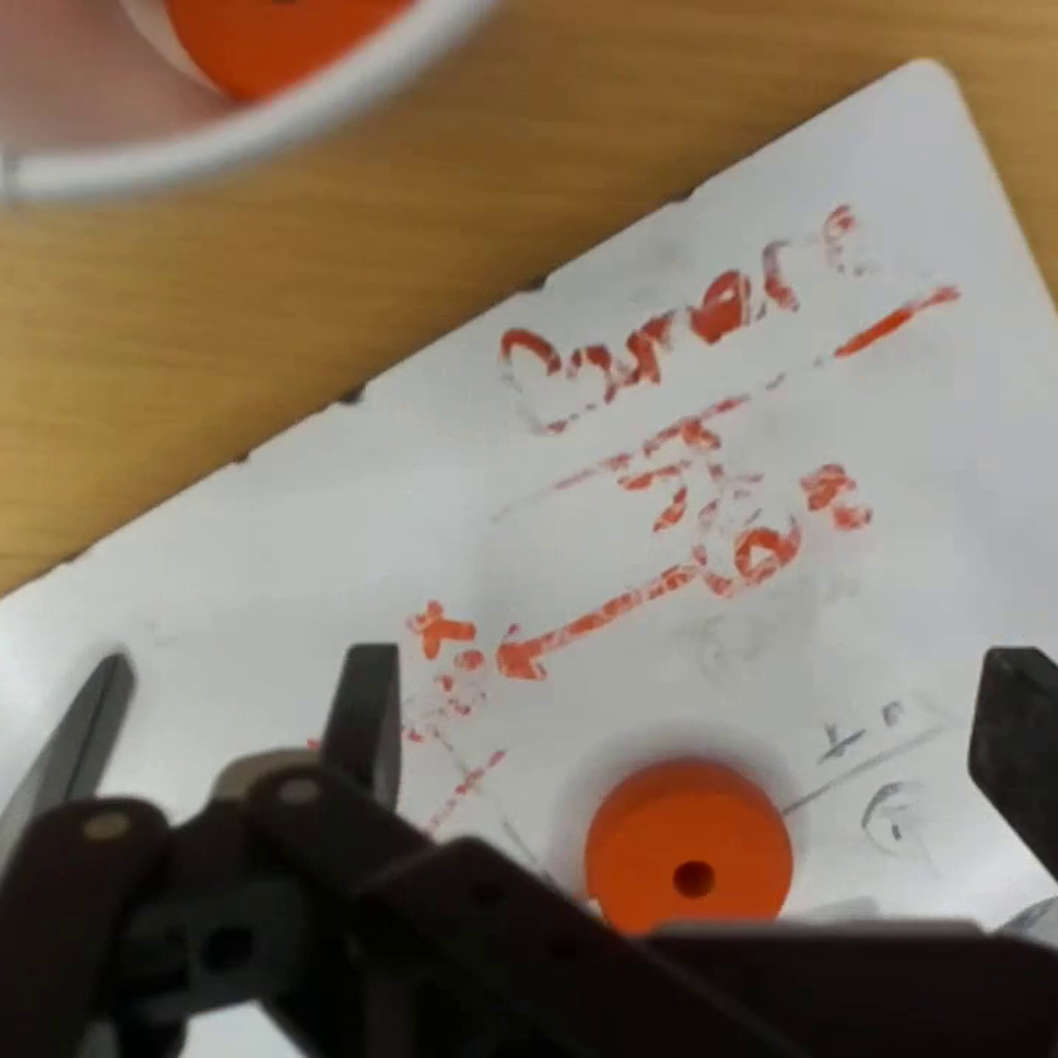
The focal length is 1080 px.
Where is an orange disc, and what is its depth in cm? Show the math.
Pixel: (689, 857)
Edges: (585, 854), (786, 833)
Size in the image = √((786 − 585)² + (854 − 833)²) = 202 px
Actual size ≈ 3.6 cm
Distance from the camera = focal length × actual size / size in the image = 1080 × 3.6 / 202 = 19.2 cm
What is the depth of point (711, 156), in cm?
17.5
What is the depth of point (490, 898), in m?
0.091
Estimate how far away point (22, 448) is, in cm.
18.8
